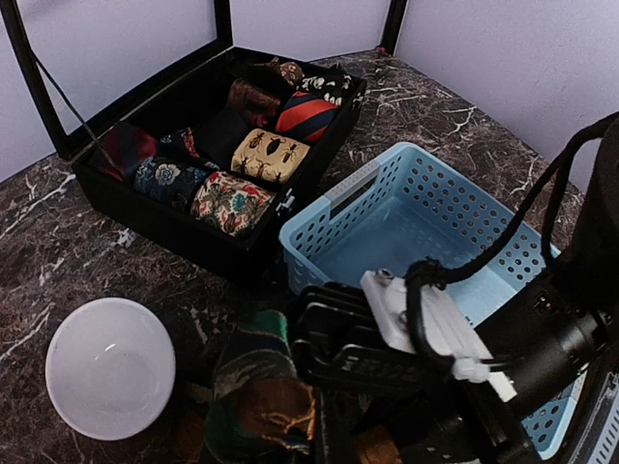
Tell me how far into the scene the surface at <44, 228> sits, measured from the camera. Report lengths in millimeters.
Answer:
About 342 mm
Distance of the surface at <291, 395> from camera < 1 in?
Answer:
No
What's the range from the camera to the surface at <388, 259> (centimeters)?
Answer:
About 36.0 cm
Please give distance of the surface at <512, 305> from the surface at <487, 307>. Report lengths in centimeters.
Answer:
About 22.8 cm
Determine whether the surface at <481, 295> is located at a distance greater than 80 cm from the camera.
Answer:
No
